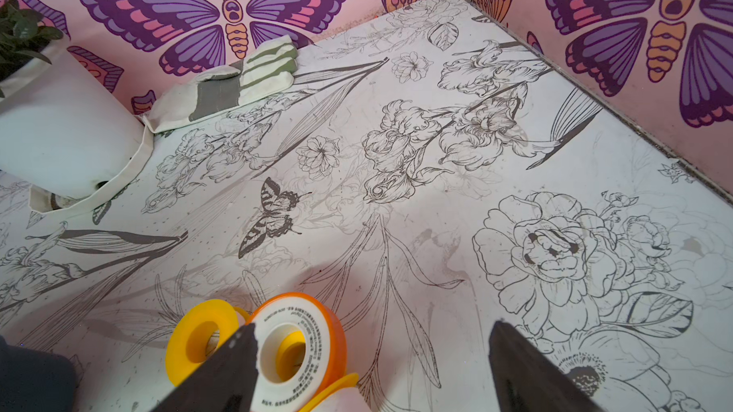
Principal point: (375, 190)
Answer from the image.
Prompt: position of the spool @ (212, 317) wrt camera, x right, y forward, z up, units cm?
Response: (-13.0, 21.9, -9.9)

